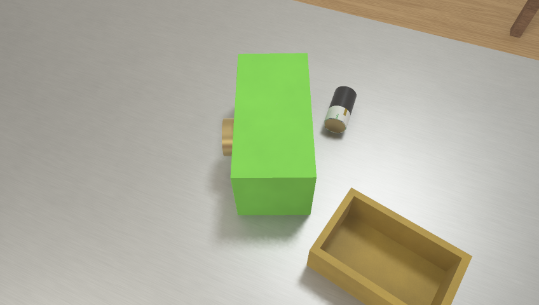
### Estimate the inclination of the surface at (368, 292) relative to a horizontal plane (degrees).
89 deg

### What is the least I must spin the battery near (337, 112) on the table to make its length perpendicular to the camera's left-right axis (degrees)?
21 deg

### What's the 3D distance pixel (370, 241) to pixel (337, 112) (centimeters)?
14.2cm

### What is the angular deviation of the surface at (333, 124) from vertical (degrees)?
0 deg

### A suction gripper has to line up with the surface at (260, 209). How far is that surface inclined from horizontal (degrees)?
90 deg

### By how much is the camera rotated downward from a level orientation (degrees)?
57 deg

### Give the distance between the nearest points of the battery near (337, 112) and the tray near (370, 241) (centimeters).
8.9cm

